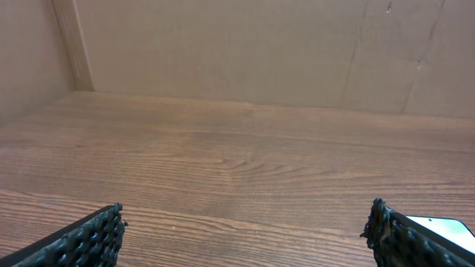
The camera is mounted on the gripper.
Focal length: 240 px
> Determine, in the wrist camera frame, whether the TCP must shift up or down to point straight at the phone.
Down.
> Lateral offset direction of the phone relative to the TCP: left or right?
Right.
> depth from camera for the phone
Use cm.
28.2cm.
